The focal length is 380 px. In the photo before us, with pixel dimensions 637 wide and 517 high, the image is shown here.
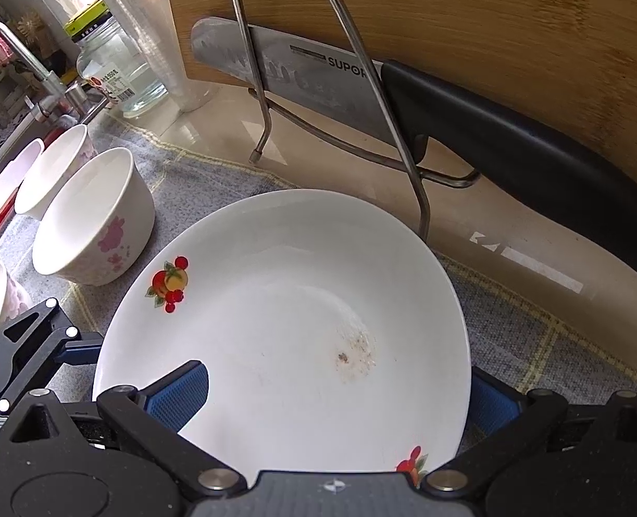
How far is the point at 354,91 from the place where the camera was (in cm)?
15.7

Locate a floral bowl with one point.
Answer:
(92, 222)

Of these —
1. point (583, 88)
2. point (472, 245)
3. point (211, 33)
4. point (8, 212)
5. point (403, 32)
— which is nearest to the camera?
point (583, 88)

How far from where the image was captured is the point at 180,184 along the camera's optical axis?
0.940 ft

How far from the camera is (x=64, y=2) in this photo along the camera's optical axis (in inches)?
13.41

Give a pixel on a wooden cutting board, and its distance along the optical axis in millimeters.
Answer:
[504, 25], 102 millimeters

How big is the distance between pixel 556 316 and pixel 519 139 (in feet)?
0.273

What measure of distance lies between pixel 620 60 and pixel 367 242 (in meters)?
0.125

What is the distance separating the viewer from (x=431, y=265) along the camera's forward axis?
14.4cm

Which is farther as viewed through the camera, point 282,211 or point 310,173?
point 310,173

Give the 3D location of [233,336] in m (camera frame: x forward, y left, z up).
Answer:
(0.191, 0.043, -0.039)

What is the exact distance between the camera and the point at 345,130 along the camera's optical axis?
9.77 inches

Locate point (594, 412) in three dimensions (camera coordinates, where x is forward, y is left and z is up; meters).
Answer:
(0.073, -0.068, -0.037)

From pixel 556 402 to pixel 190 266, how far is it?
184mm

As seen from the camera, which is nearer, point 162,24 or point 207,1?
point 207,1

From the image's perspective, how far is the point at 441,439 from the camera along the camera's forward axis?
0.111 meters

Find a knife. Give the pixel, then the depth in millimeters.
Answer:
(452,139), 127 millimeters

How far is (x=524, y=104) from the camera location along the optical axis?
4.50 inches

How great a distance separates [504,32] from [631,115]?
50 mm

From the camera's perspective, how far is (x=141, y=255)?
0.259 m

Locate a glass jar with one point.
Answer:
(119, 72)
